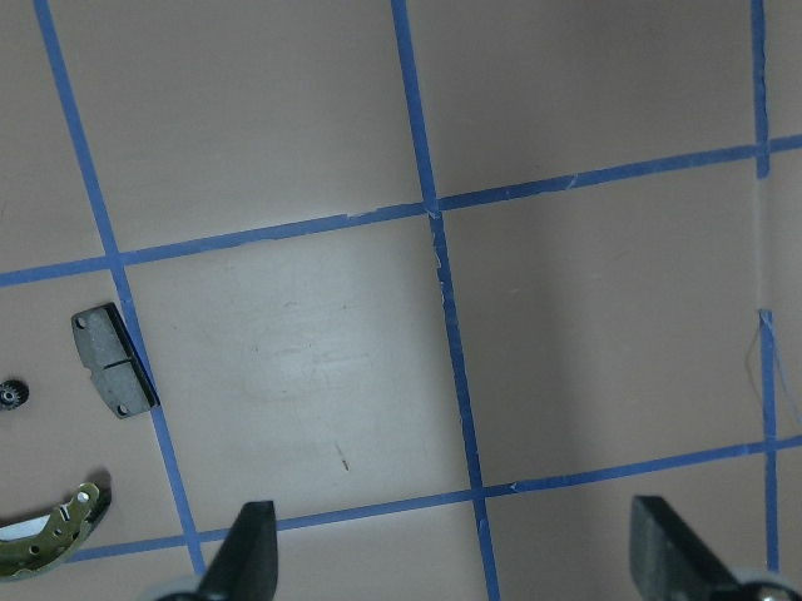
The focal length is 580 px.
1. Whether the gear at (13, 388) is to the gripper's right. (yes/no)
no
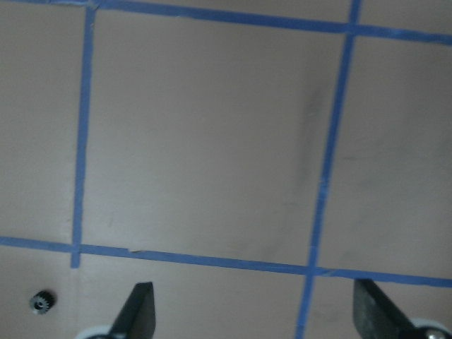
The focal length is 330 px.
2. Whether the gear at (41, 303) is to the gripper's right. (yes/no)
no
